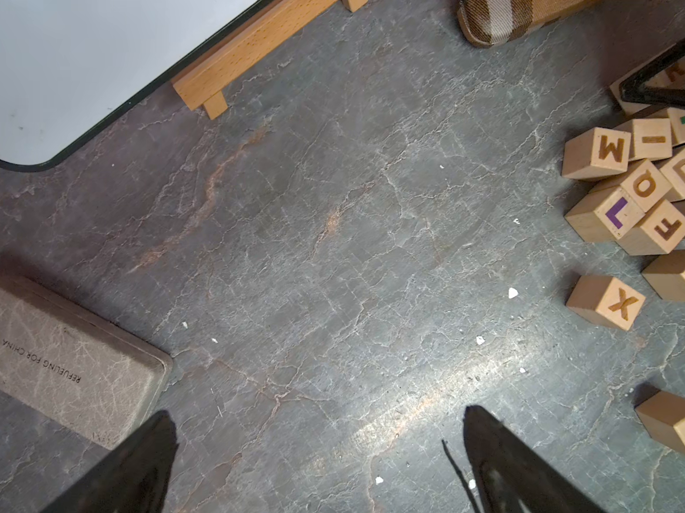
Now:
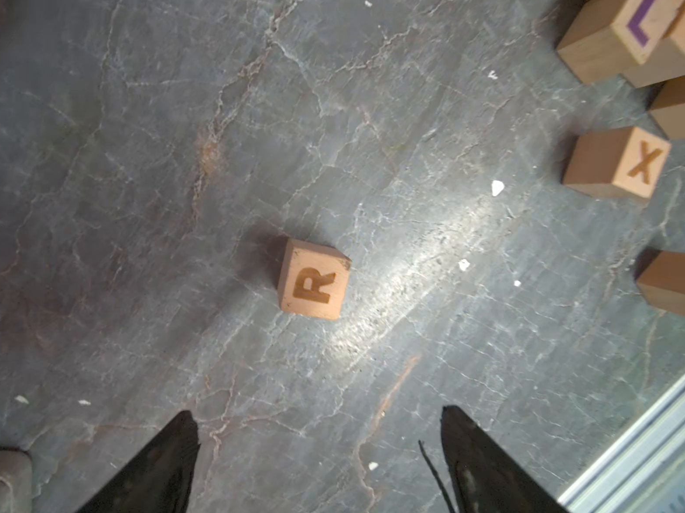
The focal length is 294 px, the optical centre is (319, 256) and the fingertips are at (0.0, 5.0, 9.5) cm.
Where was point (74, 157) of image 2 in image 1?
[266, 204]
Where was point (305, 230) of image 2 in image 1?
[374, 280]
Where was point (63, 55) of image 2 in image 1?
[280, 158]
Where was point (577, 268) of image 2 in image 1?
[578, 377]
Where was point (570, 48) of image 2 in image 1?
[573, 217]
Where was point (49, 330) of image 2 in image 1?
[216, 289]
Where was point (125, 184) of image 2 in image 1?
[285, 224]
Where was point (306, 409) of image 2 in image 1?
[342, 406]
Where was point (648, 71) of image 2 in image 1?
[632, 246]
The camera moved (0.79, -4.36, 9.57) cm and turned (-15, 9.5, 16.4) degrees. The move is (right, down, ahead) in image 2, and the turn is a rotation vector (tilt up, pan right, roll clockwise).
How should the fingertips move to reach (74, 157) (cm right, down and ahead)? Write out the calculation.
Match in image 1: (266, 204)
Lens distortion: small
Corrected for the turn = (266, 204) rotated by (15, -9.5, -16.4) degrees = (181, 142)
Disparity in x = 181 − 74 = 107 px
Pixels from centre = 181 − 319 = -138 px
Depth = (focal length × move right − pixels from centre × move ahead) ÷ disparity = (294 × 0.79 − (-138) × 9.57) ÷ 107 = (232.26 − (-1320.66)) ÷ 107 = 1552.92 ÷ 107 = 14.5 cm
Right of the camera ≈ -12.1 cm
Down from the camera ≈ -4.6 cm
Offset = (right, down, depth) − fingertips = (-12.1, -4.6, 14.5) − (0.0, 5.0, 9.5) = (-12.1, -9.6, 5.0) cm
Between the fingers? no
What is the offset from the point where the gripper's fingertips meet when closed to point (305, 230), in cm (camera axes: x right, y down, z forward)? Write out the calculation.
Match in image 1: (374, 280)
Lens distortion: small, but non-square pixels can throw off triangulation
Depth by eye ≈ 16.7 cm
Right of the camera = (x − centre x) × depth ÷ focal length = (305 − 319) × 16.7 ÷ 294 = -0.8 cm
Down from the camera = (y − centre y) × depth ÷ focal length = (230 − 256) × 16.7 ÷ 294 = -1.5 cm
Offset = (right, down, depth) − fingertips = (-0.8, -1.5, 16.7) − (0.0, 5.0, 9.5) = (-0.8, -6.5, 7.2) cm
Between the fingers? no
